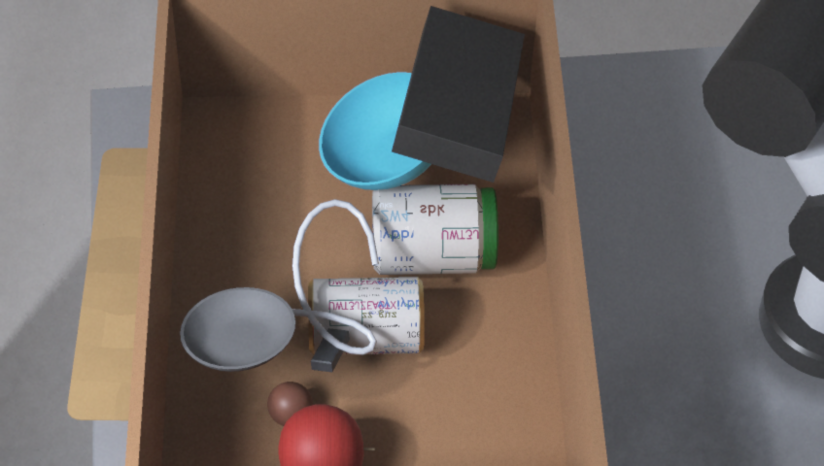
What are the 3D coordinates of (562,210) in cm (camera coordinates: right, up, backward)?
(14.1, 2.1, -172.6)

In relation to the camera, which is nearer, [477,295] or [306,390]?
[306,390]

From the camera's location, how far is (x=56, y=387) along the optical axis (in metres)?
2.626

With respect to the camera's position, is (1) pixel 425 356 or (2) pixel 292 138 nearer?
(1) pixel 425 356

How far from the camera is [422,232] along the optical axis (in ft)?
5.871

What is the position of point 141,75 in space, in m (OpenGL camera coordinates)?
(-0.444, 0.259, -3.008)

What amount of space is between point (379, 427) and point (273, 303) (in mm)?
165

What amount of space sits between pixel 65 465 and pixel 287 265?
0.827 metres

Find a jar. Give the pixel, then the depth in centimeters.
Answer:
[435, 229], 179.0 centimeters

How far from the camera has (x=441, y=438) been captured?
1735 mm

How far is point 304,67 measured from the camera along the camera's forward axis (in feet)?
6.458

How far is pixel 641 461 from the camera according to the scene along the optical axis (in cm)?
172.7

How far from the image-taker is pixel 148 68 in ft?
9.902

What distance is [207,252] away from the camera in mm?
1866

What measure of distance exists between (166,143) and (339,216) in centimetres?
20.3

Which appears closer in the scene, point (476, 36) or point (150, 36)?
point (476, 36)

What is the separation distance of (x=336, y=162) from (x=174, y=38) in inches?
9.01

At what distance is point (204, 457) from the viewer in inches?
67.57

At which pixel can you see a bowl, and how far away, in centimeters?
(368,136), 186.7 centimeters
